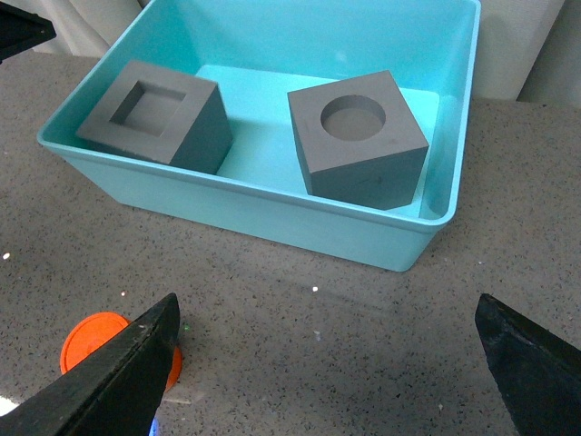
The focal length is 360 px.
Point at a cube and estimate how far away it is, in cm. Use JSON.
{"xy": [162, 115], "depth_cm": 31.7}
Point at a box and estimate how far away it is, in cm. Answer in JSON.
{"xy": [267, 49], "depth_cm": 42.1}
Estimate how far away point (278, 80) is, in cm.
43.6
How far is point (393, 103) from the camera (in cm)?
28.6
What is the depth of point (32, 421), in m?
0.058
